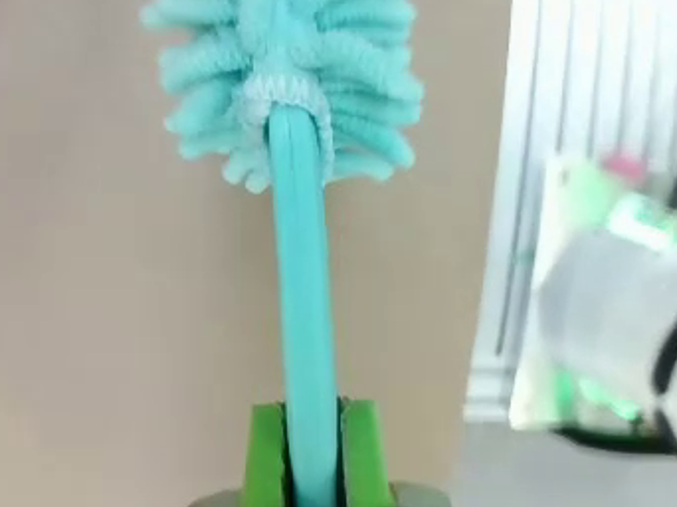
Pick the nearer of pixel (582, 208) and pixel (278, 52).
Pixel (278, 52)
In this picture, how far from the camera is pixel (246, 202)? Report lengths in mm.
Roughly 428 millimetres
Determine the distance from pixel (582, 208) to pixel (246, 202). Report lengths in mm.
Roughly 313 millimetres
